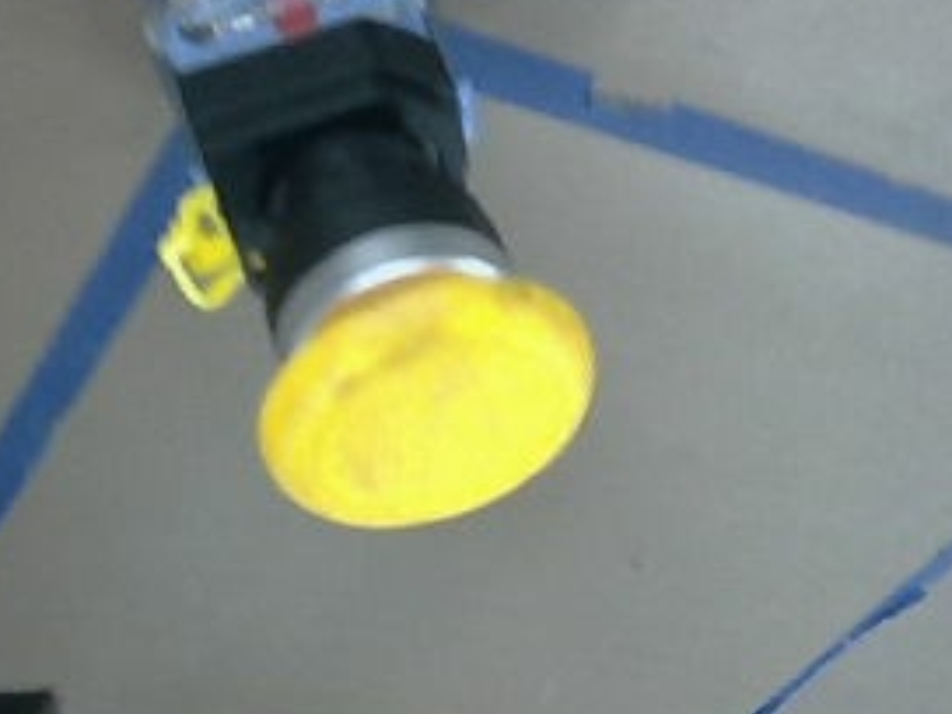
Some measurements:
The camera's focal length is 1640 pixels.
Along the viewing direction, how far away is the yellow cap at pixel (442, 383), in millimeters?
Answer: approximately 170 millimeters
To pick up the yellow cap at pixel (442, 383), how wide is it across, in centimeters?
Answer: approximately 3.7 centimeters
